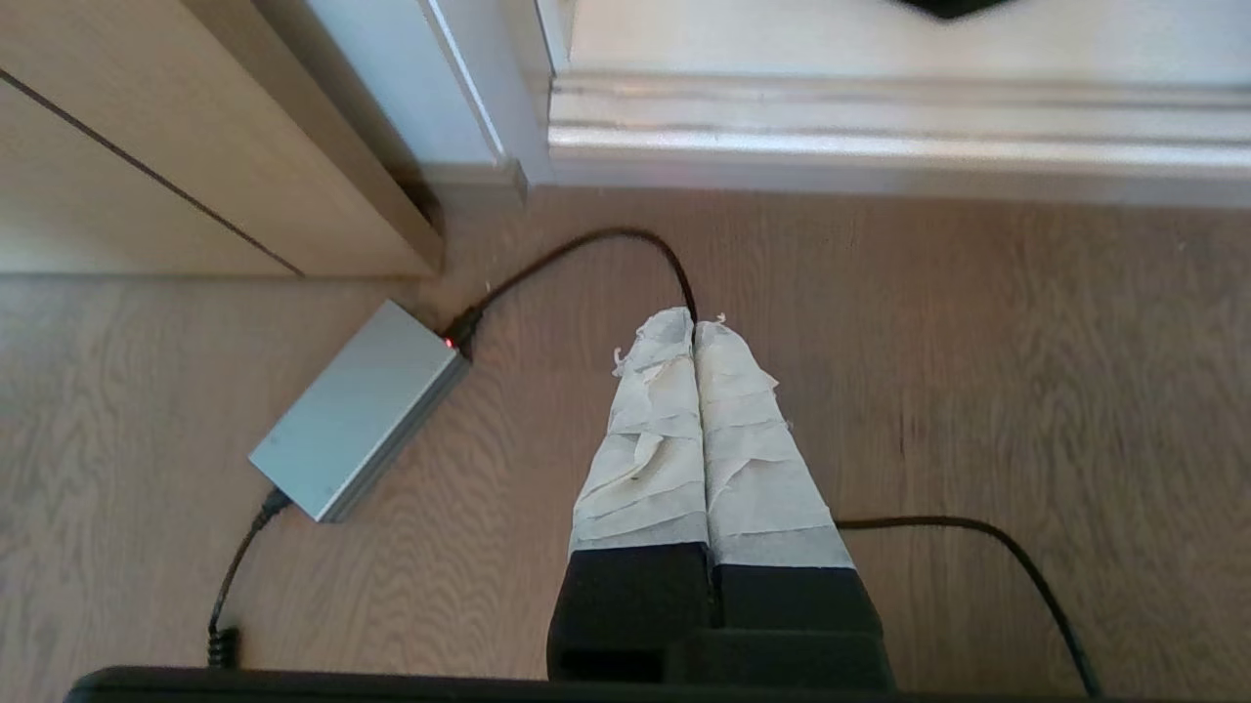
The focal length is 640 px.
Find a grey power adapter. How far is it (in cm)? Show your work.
Location: (327, 450)
Edges: (287, 495), (432, 332)
Span in pixels = sqrt((432 - 287)^2 + (495 - 332)^2) = 218 px
Actual span ≈ 20.5 cm
Depth = focal length * actual span / span in pixels = 640 * 20.5 / 218 = 60.2 cm
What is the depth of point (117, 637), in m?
0.629
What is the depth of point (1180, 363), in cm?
64.0
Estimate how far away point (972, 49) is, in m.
0.657
